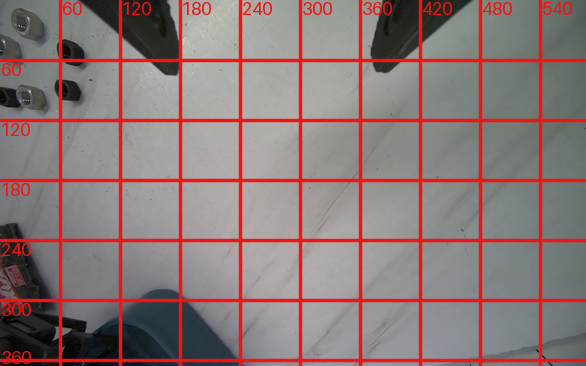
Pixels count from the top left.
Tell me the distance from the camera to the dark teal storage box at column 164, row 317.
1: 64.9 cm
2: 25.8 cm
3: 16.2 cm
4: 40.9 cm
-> 2
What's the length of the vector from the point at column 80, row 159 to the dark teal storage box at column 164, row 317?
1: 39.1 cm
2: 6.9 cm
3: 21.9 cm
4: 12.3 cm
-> 3
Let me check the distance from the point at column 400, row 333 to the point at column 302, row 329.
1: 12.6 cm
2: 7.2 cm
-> 1
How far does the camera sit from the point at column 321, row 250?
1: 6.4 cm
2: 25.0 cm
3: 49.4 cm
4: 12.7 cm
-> 2
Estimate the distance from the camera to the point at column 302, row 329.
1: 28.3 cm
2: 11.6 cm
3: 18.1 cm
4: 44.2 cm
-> 1
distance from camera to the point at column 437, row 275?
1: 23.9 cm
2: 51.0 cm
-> 1
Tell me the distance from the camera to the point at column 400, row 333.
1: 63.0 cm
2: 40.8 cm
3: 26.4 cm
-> 3
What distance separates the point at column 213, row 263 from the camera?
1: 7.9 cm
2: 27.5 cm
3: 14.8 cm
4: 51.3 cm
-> 2
